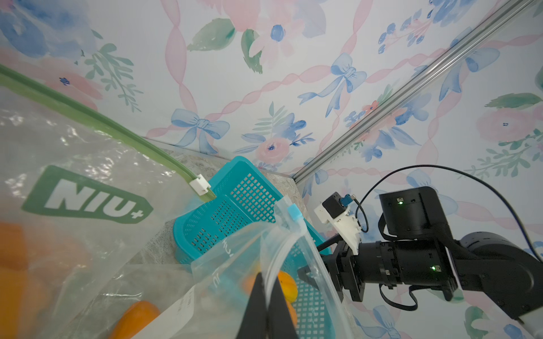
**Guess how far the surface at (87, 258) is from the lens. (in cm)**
13.7

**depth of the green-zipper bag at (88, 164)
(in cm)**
11.5

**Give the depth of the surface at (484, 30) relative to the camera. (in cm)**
51.8

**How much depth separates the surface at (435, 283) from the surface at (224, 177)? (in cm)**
14.5

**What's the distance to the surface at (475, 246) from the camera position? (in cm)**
23.7

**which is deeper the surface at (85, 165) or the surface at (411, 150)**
surface at (411, 150)

